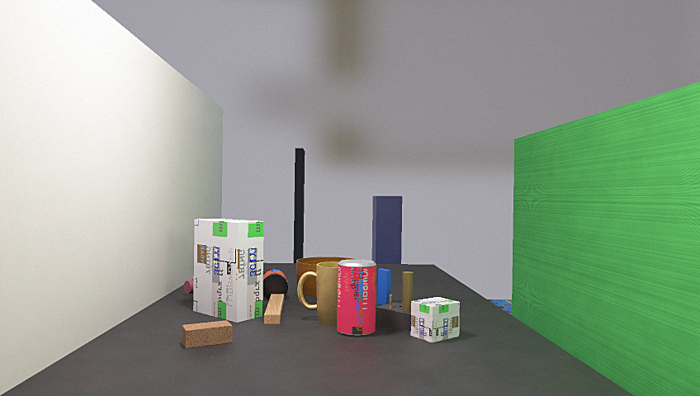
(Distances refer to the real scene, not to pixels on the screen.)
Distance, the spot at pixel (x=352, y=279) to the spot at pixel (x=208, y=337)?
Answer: 24.3 centimetres
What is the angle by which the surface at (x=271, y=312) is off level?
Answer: 2 degrees
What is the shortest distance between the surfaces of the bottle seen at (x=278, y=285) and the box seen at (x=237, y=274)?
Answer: 9.1 centimetres
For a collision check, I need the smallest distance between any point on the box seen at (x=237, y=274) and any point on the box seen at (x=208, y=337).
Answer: 9.0 centimetres
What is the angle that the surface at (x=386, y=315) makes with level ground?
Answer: 90 degrees
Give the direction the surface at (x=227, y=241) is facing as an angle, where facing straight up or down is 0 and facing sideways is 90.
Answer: 90 degrees
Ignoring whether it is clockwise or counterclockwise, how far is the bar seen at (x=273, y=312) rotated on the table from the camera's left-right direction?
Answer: 85 degrees
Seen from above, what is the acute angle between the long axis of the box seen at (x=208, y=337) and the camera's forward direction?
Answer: 61 degrees
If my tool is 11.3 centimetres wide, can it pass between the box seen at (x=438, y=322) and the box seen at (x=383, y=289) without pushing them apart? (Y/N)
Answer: Y
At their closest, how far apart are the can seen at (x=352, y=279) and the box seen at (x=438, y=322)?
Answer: 6.1 centimetres
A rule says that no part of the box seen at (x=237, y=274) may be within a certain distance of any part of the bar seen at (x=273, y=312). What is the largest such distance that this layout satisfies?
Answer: 0.7 centimetres
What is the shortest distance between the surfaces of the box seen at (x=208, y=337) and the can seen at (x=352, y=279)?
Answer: 17.6 centimetres
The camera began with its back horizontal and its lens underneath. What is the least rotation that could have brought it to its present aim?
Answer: 90 degrees
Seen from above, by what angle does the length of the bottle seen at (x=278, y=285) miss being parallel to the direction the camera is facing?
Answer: 10 degrees
